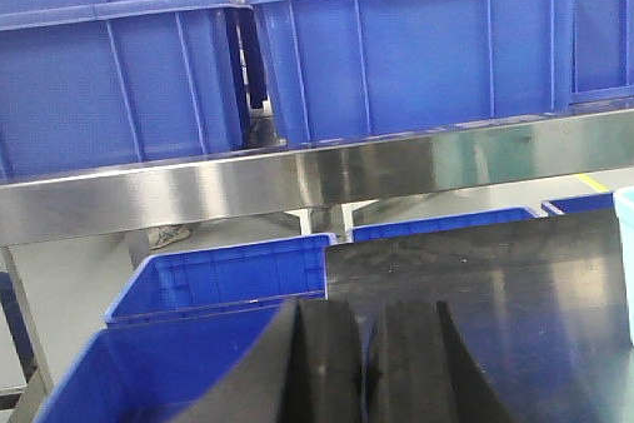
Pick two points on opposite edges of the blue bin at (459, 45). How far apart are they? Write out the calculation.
Physical size ≈ 32.7 cm
Opposite edges: (266, 69), (572, 31)
Size in the image = sqrt((572 - 266)^2 + (69 - 31)^2) = 308 px
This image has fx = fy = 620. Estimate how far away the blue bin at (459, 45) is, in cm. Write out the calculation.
Depth = focal length * physical size / size in the image = 620 * 32.7 / 308 = 65.8 cm
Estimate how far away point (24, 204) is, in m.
0.599
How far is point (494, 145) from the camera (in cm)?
61.6
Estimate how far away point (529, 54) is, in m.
0.663
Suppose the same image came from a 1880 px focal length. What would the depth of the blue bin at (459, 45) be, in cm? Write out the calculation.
Depth = focal length * physical size / size in the image = 1880 * 32.7 / 308 = 199.6 cm
